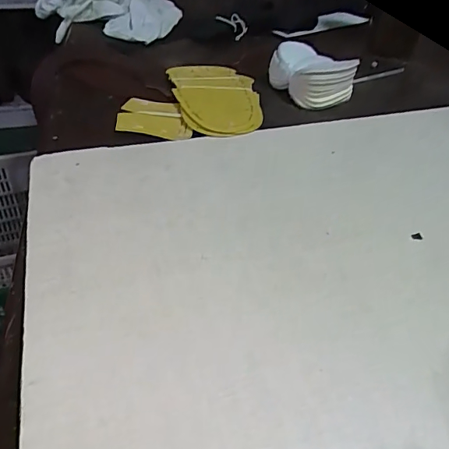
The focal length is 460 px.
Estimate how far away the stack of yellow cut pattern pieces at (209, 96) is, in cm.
55.5
